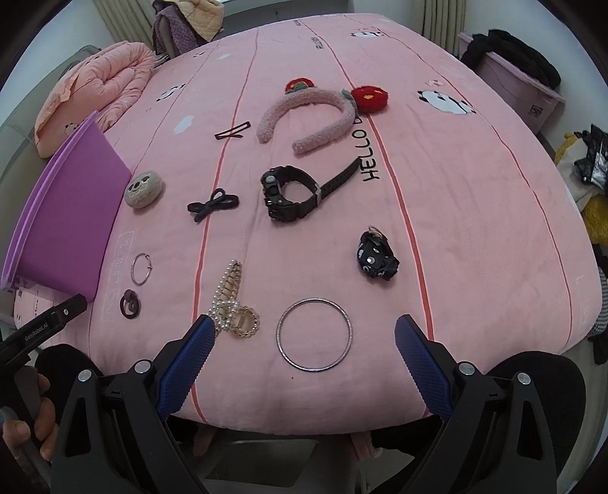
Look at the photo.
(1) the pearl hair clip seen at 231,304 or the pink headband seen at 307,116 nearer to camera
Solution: pearl hair clip
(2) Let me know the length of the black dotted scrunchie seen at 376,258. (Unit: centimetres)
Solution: 5.1
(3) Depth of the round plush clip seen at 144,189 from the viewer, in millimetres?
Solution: 300
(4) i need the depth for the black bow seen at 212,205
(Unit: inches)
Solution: 11.3
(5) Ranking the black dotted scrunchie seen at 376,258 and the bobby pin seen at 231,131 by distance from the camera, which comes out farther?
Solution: bobby pin
